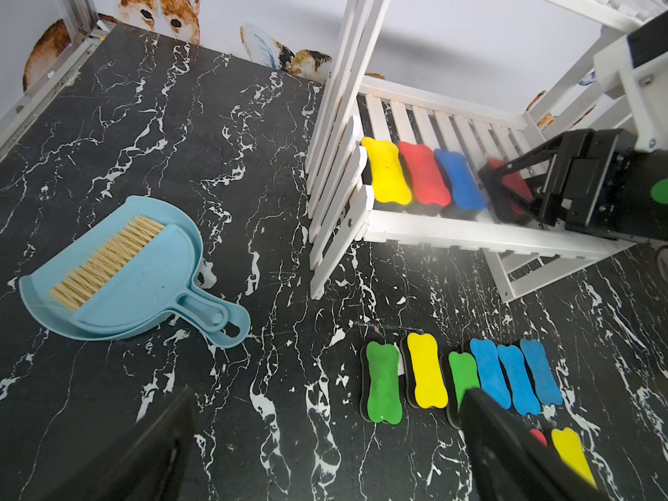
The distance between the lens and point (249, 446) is 24.8 cm.
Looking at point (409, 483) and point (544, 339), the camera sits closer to point (409, 483).
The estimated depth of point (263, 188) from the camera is 38.3 cm.
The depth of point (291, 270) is 33.8 cm.
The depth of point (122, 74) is 40.9 cm.
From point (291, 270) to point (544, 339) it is 36.5 cm.
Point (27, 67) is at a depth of 39.3 cm.
